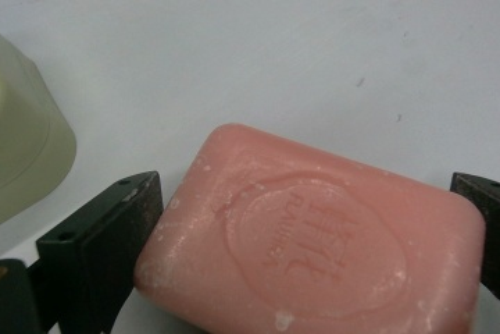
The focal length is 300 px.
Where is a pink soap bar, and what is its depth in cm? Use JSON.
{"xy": [306, 244], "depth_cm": 6.8}
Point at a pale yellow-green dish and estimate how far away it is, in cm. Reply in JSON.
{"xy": [25, 135], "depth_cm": 9.6}
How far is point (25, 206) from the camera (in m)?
0.11
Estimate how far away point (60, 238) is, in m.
0.06
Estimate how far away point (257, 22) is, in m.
0.14
